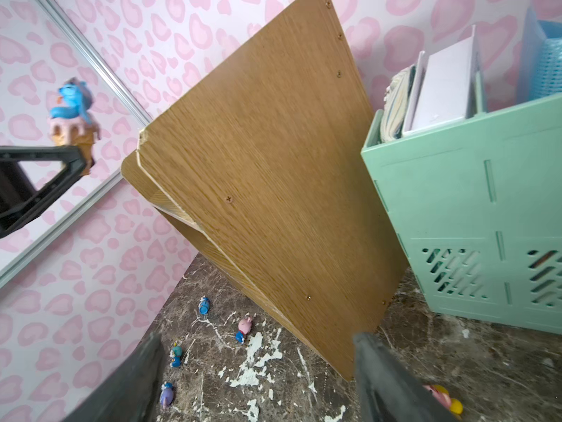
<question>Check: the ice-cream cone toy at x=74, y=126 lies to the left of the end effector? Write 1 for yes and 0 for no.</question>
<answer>1</answer>
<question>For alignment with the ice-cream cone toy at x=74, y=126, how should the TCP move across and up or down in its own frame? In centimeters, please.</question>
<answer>Left: 15.9 centimeters, up: 5.9 centimeters.</answer>
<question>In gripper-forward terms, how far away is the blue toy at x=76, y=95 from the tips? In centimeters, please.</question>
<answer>15.8 centimeters.</answer>
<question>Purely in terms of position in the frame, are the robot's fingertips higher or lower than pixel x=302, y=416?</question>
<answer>Higher.</answer>
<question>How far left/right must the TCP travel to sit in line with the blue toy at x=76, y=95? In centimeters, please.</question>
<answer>Left: 15.7 centimeters.</answer>
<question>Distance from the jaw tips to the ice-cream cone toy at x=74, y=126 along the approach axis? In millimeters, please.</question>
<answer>147 millimeters.</answer>
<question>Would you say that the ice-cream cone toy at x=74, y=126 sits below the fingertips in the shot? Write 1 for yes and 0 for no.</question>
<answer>0.</answer>
